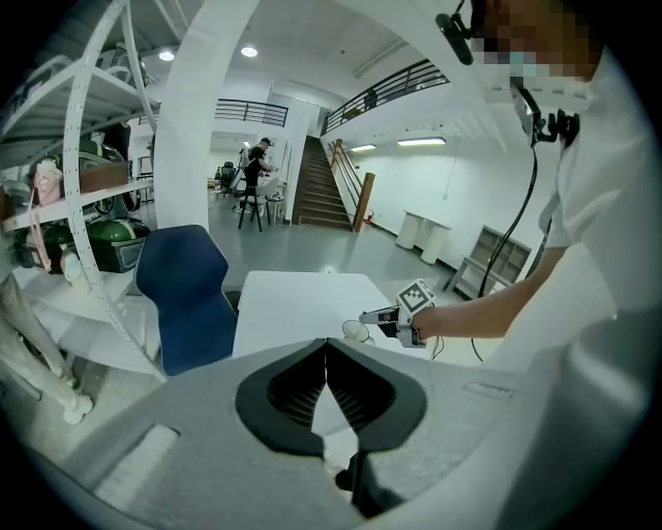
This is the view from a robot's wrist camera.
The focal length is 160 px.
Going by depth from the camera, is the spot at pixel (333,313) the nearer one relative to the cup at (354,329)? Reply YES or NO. NO.
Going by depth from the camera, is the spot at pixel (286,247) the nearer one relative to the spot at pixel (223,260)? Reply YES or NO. NO.
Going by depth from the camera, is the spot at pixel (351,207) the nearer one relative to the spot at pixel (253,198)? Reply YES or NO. NO.
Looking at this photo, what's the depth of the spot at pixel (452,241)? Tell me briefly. Around 259 cm.
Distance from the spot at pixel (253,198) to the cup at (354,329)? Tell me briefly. Straight line: 227 cm.
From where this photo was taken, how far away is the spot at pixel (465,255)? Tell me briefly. The spot at pixel (465,255) sits about 235 cm away.
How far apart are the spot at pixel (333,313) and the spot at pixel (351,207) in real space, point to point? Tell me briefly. I'd say 371 cm.
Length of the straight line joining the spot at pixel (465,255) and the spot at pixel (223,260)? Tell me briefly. I'd say 347 cm.
